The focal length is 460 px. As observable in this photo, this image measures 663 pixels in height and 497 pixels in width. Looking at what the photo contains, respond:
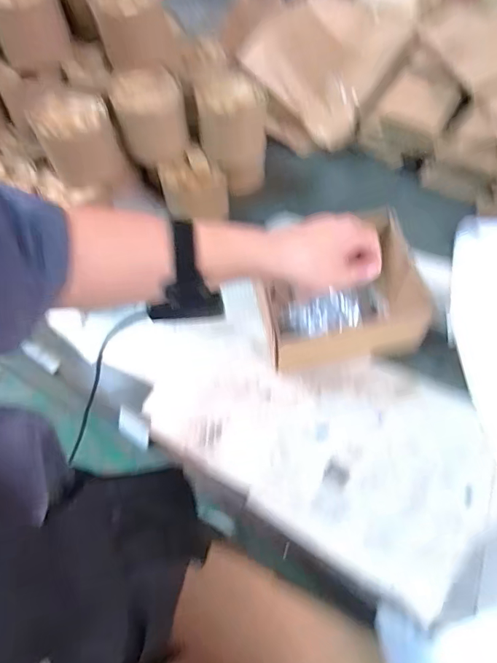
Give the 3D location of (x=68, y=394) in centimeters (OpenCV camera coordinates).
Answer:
(-41.6, 14.6, 105.9)

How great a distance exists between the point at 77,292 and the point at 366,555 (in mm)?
384

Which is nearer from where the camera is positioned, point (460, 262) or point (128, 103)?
point (128, 103)

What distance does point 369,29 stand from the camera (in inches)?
31.26

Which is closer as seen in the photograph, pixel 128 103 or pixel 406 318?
pixel 406 318

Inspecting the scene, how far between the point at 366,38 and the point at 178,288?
26.75 inches

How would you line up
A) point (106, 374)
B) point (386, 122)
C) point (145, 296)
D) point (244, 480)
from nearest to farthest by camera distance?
1. point (145, 296)
2. point (244, 480)
3. point (106, 374)
4. point (386, 122)

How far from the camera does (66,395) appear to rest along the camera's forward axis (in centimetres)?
105.7

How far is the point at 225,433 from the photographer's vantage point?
53.0 cm

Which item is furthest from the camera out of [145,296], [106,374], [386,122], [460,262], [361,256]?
[386,122]

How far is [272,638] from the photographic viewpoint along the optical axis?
1.996 feet

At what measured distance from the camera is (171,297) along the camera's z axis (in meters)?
0.389

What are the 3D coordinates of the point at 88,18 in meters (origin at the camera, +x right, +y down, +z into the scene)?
(-0.203, -0.397, 0.581)

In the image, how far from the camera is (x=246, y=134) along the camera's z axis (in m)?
0.600

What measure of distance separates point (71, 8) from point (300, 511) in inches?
26.61

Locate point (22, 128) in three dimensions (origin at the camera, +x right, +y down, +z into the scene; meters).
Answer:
(-0.326, -0.293, 0.661)

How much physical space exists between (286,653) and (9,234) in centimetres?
60.2

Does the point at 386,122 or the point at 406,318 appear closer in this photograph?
the point at 406,318

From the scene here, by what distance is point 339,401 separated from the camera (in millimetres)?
546

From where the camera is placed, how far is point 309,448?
522 mm

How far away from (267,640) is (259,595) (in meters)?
0.052

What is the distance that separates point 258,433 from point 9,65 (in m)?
0.581

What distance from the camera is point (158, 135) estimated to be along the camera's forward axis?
1.945 ft
